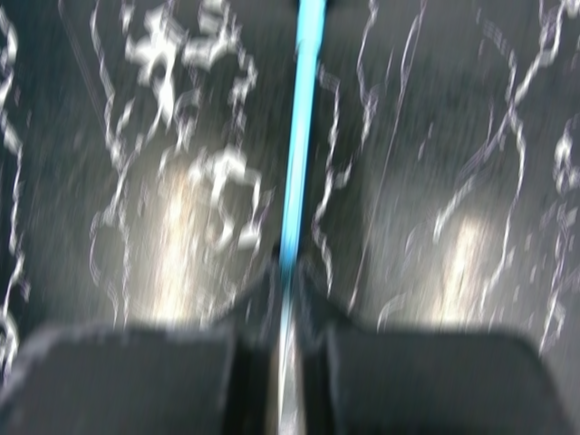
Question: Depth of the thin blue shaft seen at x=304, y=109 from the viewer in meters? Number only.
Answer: 0.135

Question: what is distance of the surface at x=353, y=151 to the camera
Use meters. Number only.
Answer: 0.143

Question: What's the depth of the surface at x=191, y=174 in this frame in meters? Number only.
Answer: 0.146

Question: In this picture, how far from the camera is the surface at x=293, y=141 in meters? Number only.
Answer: 0.139

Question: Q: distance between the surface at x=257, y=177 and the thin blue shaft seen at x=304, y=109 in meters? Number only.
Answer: 0.033

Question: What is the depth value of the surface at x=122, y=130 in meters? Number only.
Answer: 0.143

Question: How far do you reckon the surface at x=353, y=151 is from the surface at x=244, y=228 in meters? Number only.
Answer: 0.055

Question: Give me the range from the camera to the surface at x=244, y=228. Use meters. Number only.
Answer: 0.150

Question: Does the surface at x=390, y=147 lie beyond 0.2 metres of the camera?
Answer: no

